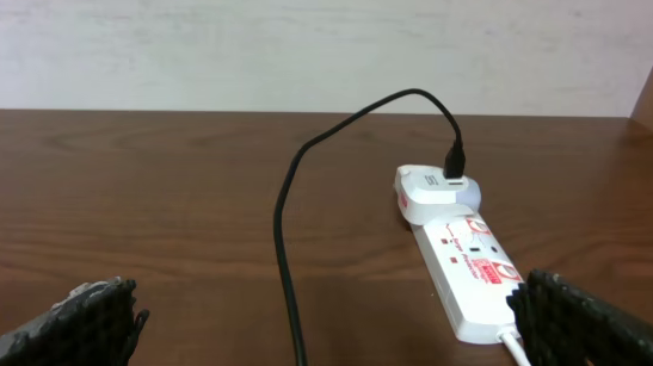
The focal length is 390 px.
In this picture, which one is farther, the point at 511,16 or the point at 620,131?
the point at 620,131

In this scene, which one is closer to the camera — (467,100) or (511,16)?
(511,16)

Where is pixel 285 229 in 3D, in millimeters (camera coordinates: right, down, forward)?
(-39, 44, 373)

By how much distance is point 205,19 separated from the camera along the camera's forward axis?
52.7 cm

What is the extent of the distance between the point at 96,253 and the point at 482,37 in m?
0.567

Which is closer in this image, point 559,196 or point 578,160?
point 559,196

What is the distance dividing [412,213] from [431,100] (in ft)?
0.996

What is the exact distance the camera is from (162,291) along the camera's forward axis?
0.305 metres

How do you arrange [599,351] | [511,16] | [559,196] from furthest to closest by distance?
[511,16]
[559,196]
[599,351]

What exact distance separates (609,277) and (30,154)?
25.46 inches

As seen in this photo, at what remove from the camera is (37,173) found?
44.0 cm

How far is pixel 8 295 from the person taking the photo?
11.62 inches

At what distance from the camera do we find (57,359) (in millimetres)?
66

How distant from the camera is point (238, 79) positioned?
0.575 metres

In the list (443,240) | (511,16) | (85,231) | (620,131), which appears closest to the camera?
(443,240)

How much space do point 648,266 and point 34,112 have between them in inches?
31.53

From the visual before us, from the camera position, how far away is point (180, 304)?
29.6 centimetres

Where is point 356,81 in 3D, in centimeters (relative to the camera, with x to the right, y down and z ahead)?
(4.6, -15.6, 59.2)

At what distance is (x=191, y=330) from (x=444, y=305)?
0.623ft

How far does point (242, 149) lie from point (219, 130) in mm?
72

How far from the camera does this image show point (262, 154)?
49.4 cm

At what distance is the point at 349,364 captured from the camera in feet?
0.855

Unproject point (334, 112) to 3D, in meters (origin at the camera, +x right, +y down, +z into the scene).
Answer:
(0.013, -0.113, 0.617)
